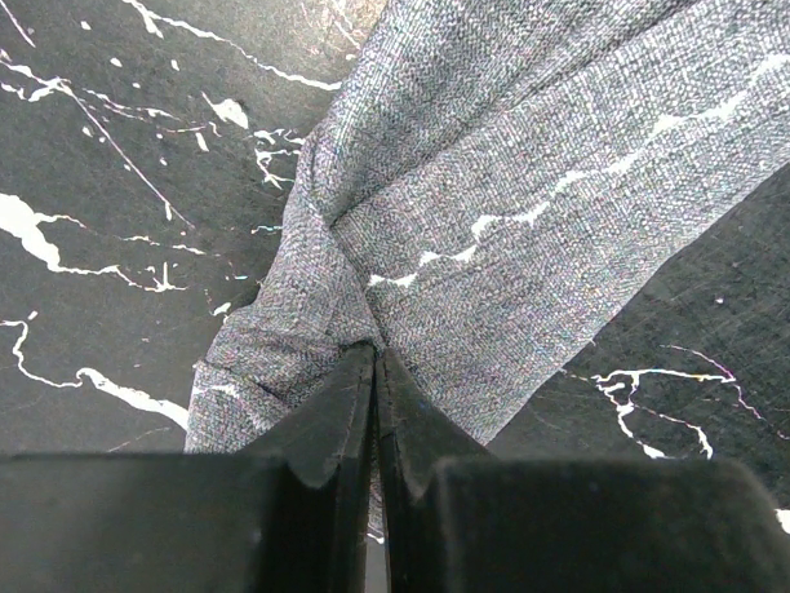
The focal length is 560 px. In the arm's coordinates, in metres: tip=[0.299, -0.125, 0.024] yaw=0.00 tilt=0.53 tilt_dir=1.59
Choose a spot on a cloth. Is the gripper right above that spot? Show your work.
Cloth: pixel (572, 107)
Where the gripper would land: (374, 334)
Error right in the image ≈ 0.043 m
Error up in the image ≈ 0.064 m
Image right, in the arm's axes = (cos(yaw), sin(yaw)) = (cos(0.00), sin(0.00)) = (1.000, 0.000)
Image up, in the arm's axes = (-sin(yaw), cos(yaw)) = (0.000, 1.000)
Move = error right * image right + error up * image up = 0.043 * (1.000, 0.000) + 0.064 * (0.000, 1.000) = (0.043, 0.064) m
New position = tip + move = (0.299, -0.125) + (0.043, 0.064) = (0.342, -0.061) m
Length of the move = sqrt(0.043^2 + 0.064^2) = 0.077 m
Lined up (within 0.02 m)? 0.077 >= 0.02, so no
